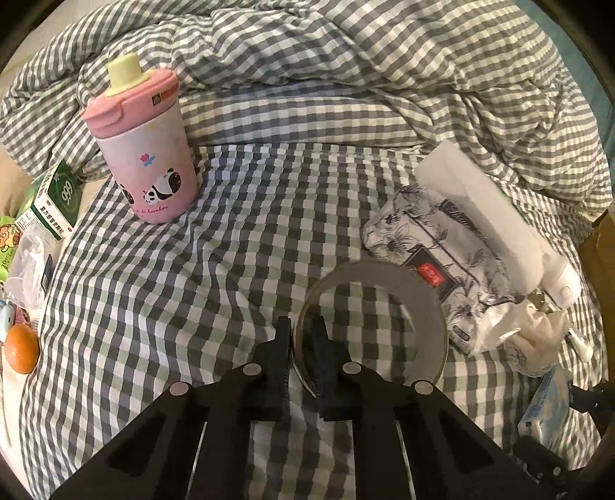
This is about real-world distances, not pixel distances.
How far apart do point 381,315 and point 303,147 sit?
0.19 m

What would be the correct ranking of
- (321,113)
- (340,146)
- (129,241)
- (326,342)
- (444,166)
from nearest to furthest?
(326,342)
(444,166)
(129,241)
(321,113)
(340,146)

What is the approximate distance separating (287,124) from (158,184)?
0.14 m

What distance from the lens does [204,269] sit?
16.0cm

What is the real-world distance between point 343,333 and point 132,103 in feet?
0.67

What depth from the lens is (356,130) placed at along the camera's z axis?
0.23 m

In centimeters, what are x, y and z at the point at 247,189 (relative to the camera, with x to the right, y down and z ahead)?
(-4.7, -6.9, 21.1)

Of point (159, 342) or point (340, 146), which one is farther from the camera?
point (340, 146)

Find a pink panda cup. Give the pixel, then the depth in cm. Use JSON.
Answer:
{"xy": [144, 154], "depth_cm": 13.9}

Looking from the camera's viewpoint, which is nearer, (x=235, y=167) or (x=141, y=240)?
(x=141, y=240)

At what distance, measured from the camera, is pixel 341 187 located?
0.20 meters

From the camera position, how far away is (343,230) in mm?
178

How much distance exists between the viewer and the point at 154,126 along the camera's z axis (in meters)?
0.13

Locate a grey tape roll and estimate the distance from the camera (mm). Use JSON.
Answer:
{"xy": [371, 327], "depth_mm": 136}

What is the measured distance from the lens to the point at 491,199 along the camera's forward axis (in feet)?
0.35

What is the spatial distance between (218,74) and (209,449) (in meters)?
0.28

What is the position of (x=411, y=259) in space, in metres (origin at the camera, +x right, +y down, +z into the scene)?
(0.074, -0.003, 0.143)

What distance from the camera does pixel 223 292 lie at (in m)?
0.15

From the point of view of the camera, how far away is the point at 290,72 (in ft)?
0.58
